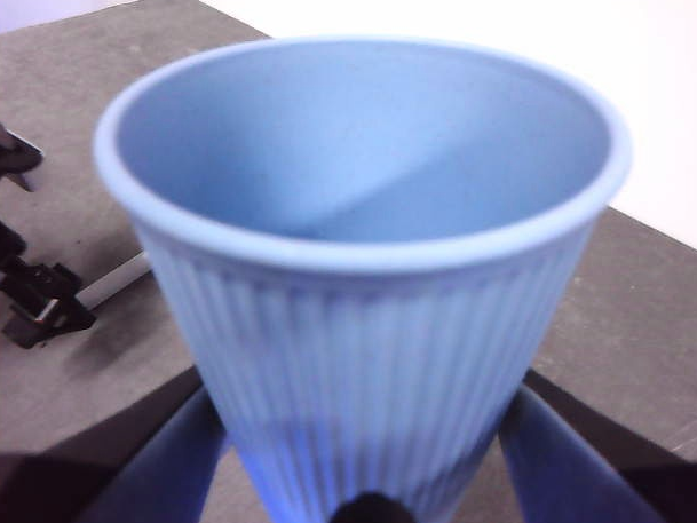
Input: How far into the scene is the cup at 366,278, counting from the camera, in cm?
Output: 5 cm or so.
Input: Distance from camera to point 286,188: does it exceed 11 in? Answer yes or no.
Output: No
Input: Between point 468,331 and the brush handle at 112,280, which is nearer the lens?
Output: It's point 468,331.
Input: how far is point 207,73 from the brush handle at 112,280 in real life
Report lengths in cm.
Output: They're about 44 cm apart.
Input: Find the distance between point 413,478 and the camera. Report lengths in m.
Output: About 0.09 m.
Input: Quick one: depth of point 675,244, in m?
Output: 0.70 m or so.
